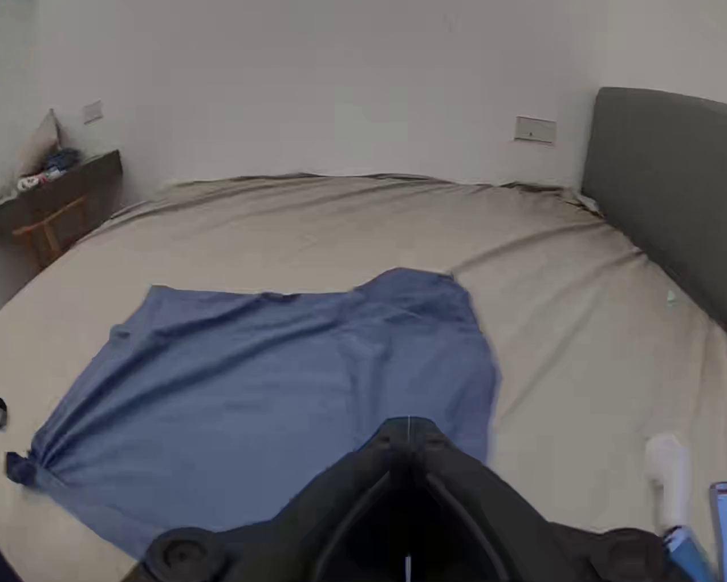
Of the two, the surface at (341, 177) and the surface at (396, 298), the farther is the surface at (341, 177).
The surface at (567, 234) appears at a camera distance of 805 millimeters.
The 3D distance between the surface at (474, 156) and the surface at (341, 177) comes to 552 millimeters.
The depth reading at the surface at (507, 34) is 883 millimeters.
